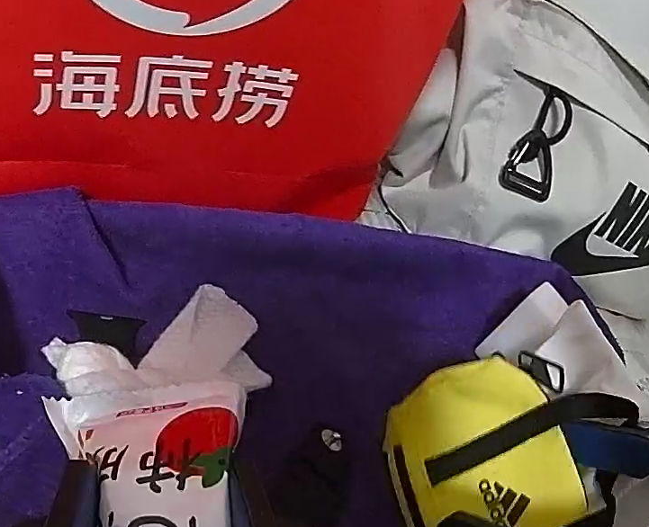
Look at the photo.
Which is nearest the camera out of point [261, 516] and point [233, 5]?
point [261, 516]

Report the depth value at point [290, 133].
224 mm

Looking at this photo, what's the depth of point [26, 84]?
165 mm

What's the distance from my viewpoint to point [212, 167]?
224 mm

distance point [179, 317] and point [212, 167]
64 mm

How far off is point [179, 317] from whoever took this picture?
211 mm

